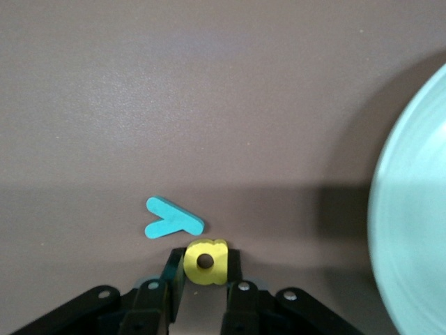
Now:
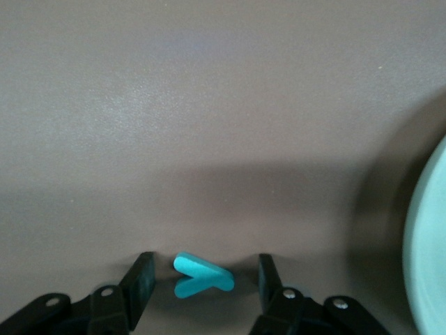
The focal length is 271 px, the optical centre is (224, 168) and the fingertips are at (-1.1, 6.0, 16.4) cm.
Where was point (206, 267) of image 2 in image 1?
[178, 210]
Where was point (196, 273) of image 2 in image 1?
[167, 215]
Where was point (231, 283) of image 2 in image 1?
[199, 229]
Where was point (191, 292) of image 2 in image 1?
[161, 233]
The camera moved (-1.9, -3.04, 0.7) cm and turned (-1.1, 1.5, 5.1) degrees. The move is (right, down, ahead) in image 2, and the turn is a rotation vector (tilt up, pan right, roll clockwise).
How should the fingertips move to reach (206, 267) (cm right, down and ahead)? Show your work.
Match in image 1: (178, 210)
Lens distortion: small
Without the rotation = (178, 210) rotated by (1.1, -1.5, -5.1) degrees = (175, 209)
Parallax in y = 209 - 267 = -58 px
Pixels from centre = 209 - 168 = 41 px
Depth = (focal length * move down - pixels from centre * move ahead) / parallax = (271 * (-3.04) - 41 * 0.7) / (-58) = (-823.84 - 28.7) / (-58) = -852.54 / (-58) = 14.7 cm
Right of the camera = (x - centre x) * depth / focal length = (206 - 224) * 14.7 / 271 = -1.0 cm
Down from the camera = (y - centre y) * depth / focal length = (267 - 168) * 14.7 / 271 = 5.4 cm
Offset = (right, down, depth) - fingertips = (-1.0, 5.4, 14.7) - (-1.1, 6.0, 16.4) = (0.1, -0.6, -1.7) cm
Is that point where the fingertips would close? yes
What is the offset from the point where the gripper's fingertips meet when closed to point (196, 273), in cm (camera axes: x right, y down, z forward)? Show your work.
Match in image 1: (167, 215)
Lens distortion: small
Without the rotation = (167, 215) rotated by (1.1, -1.5, -5.1) degrees = (164, 215)
Parallax in y = 215 - 273 = -58 px
Pixels from centre = 215 - 168 = 47 px
Depth = (focal length * move down - pixels from centre * move ahead) / parallax = (271 * (-3.04) - 47 * 0.7) / (-58) = (-823.84 - 32.9) / (-58) = -856.74 / (-58) = 14.8 cm
Right of the camera = (x - centre x) * depth / focal length = (196 - 224) * 14.8 / 271 = -1.5 cm
Down from the camera = (y - centre y) * depth / focal length = (273 - 168) * 14.8 / 271 = 5.7 cm
Offset = (right, down, depth) - fingertips = (-1.5, 5.7, 14.8) - (-1.1, 6.0, 16.4) = (-0.4, -0.3, -1.6) cm
Is that point where the fingertips would close? yes
